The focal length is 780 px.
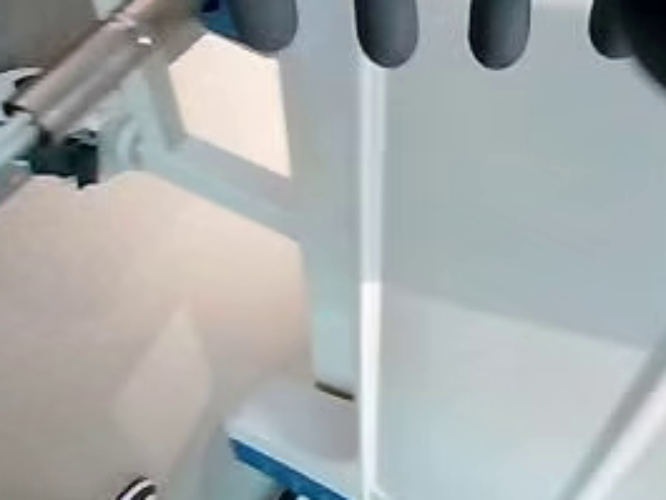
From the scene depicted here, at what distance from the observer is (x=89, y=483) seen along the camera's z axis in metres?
1.038

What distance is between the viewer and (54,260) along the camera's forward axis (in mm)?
849

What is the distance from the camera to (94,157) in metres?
0.641

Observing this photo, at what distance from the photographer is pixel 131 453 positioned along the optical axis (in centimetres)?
107.6

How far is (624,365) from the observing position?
275mm

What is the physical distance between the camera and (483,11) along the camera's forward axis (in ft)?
0.573

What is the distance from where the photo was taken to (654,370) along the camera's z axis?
267mm

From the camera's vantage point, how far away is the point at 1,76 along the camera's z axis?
0.693 m

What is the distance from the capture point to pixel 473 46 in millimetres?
183
